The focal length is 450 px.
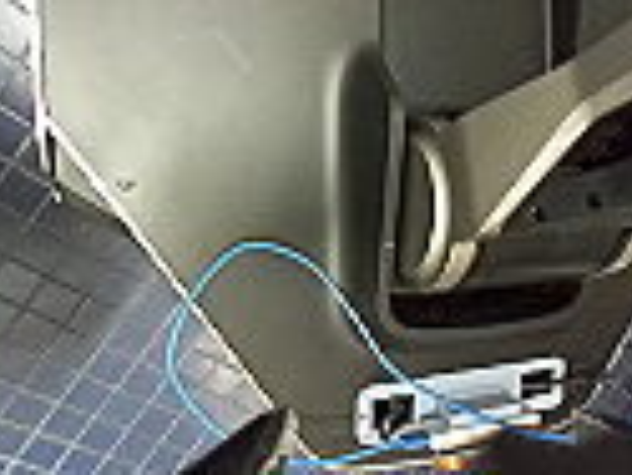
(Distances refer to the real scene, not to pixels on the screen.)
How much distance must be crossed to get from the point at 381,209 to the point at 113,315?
47.0 cm

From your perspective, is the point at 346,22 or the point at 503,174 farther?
the point at 346,22

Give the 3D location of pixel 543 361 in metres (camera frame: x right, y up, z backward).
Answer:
(0.225, -0.123, -0.427)

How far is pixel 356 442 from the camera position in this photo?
387mm

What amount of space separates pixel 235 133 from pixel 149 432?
21.44 inches

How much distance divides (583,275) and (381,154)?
7.41 inches

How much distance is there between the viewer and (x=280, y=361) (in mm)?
360

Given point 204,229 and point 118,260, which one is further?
point 118,260

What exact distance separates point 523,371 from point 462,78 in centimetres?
28.3

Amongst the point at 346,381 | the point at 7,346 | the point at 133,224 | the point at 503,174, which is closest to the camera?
the point at 503,174

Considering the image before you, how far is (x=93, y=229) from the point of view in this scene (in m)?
0.608

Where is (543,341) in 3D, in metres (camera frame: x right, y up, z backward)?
(0.224, -0.102, -0.425)

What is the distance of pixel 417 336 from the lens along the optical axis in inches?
14.04

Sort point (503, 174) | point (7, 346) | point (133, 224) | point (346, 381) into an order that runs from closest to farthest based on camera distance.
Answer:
point (503, 174) < point (133, 224) < point (346, 381) < point (7, 346)

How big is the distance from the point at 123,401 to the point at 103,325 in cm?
12.0

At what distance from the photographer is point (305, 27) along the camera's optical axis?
33.1cm

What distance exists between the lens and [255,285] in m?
0.344

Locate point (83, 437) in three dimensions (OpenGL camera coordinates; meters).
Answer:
(-0.330, -0.286, -0.664)

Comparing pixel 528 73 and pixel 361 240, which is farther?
pixel 528 73

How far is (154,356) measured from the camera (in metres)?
0.667

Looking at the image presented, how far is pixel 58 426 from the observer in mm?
652

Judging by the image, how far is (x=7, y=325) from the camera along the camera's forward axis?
610 millimetres

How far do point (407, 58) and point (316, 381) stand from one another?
0.283 meters
